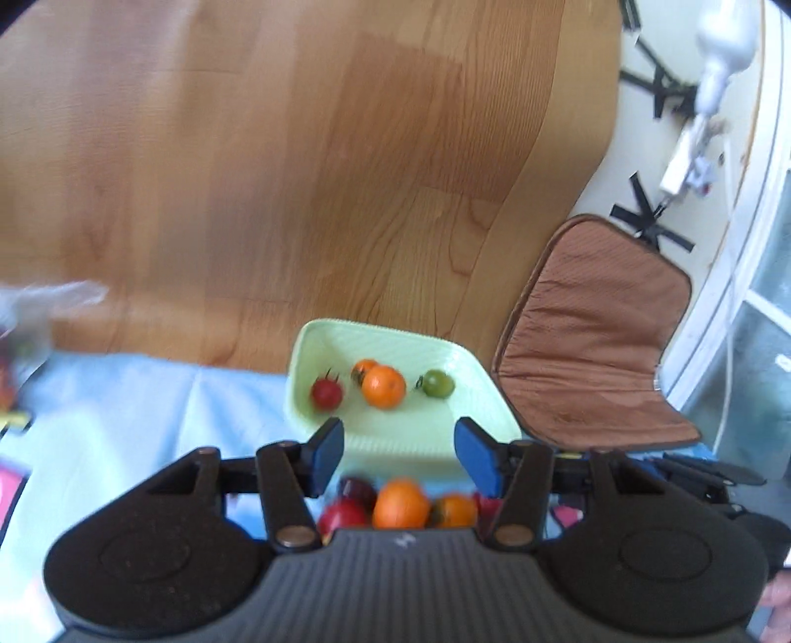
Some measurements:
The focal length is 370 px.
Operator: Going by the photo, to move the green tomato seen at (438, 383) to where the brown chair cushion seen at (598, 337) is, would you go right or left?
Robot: right
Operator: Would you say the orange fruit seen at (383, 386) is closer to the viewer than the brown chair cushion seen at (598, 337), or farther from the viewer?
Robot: closer
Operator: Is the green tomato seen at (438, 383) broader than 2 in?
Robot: no
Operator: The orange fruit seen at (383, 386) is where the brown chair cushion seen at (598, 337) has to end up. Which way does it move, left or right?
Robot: left
